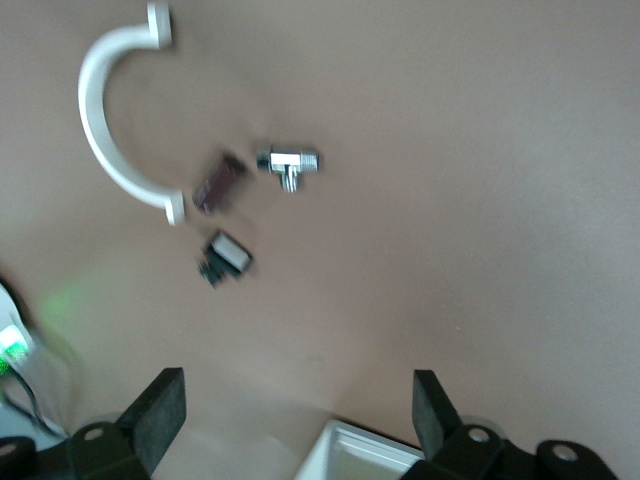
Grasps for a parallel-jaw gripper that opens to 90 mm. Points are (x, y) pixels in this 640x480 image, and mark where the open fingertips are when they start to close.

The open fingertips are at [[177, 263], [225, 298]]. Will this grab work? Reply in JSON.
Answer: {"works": false, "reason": "misses"}

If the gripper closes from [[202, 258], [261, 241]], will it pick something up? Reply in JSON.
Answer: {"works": false, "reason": "slips"}

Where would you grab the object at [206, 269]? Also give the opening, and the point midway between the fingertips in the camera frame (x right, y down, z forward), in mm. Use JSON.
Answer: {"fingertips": [[196, 235], [260, 274]], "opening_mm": 83, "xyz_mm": [-107, 12, 439]}

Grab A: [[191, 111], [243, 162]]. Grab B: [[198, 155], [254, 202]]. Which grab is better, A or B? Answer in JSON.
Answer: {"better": "B", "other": "finger_hits_object"}

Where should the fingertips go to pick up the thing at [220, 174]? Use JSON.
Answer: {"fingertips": [[204, 166], [242, 199]]}

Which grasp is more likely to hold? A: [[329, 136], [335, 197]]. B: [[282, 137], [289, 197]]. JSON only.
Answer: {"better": "B", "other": "misses"}

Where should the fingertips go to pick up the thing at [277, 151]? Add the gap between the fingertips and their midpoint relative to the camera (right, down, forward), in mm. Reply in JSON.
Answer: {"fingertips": [[290, 137], [290, 197]], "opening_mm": 61, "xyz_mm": [-32, -74, 381]}

